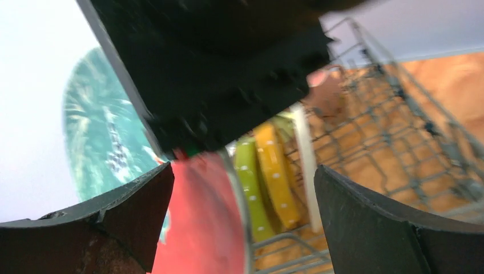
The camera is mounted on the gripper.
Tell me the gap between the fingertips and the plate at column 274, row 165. approximately 19.4 centimetres
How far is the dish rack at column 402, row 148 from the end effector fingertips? approximately 39.9 centimetres
